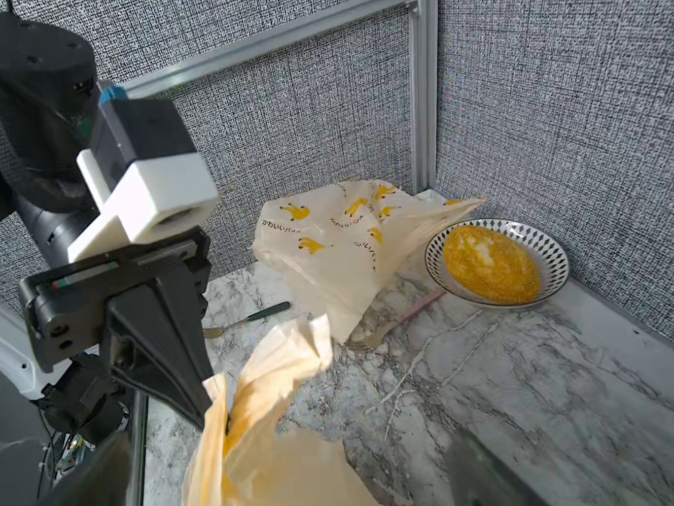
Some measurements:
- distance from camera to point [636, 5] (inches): 17.6
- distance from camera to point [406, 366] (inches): 21.0
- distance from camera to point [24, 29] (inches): 6.1
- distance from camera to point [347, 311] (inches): 21.1
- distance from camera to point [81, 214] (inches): 7.2
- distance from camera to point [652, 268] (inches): 20.9
